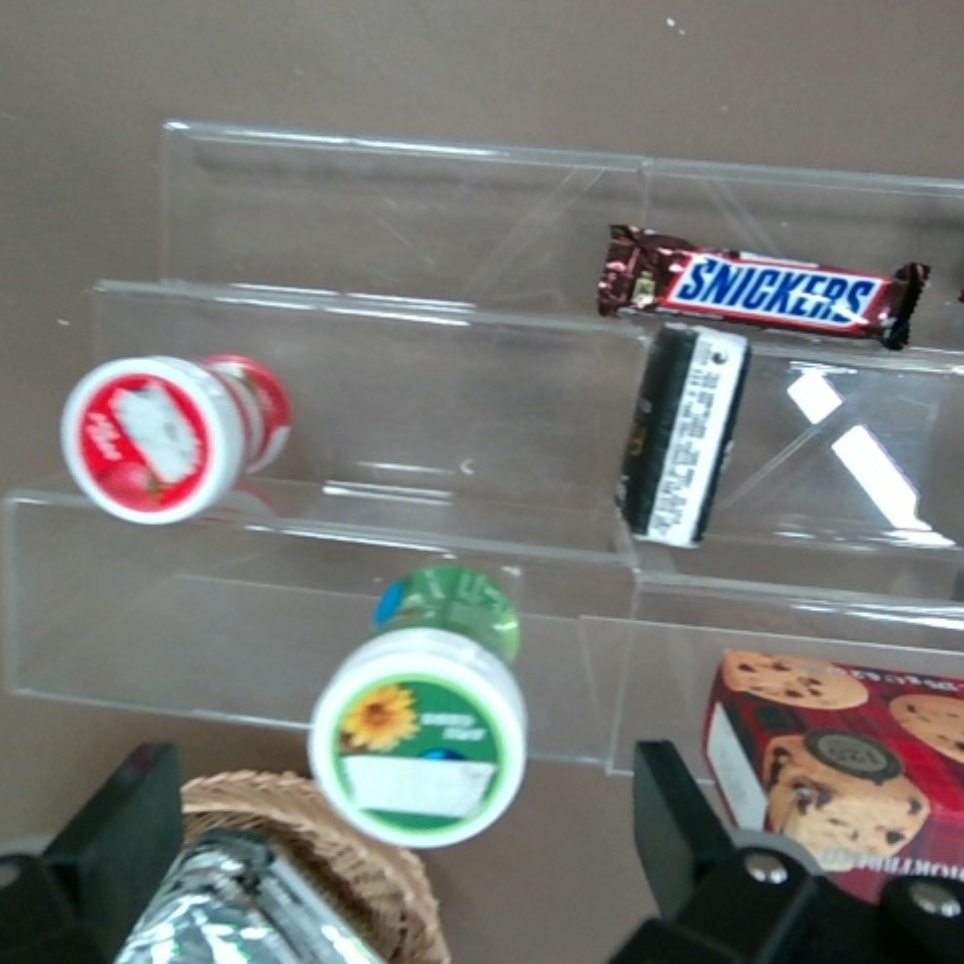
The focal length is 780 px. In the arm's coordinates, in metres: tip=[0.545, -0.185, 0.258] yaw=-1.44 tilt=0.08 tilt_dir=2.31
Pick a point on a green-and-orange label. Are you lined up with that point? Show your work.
Green-and-orange label: pixel (420, 732)
Going straight down, the gripper lands at: (431, 664)
Offset right in the picture ≈ -0.003 m
Offset up in the picture ≈ -0.017 m
Picture right, in the arm's axes = (cos(yaw), sin(yaw)) = (cos(-1.44), sin(-1.44)) = (0.130, -0.991)
Picture up, in the arm's axes = (-sin(yaw), cos(yaw)) = (0.991, 0.130)
Move = offset right * picture right + offset up * picture up = -0.003 * (0.130, -0.991) + (-0.017) * (0.991, 0.130) = (-0.017, 0.001) m
New position = tip + move = (0.545, -0.185) + (-0.017, 0.001) = (0.528, -0.184) m
Length of the move = sqrt((-0.017)^2 + 0.001^2) = 0.017 m
Lined up (within 0.02 m)? 0.017 < 0.02, so yes
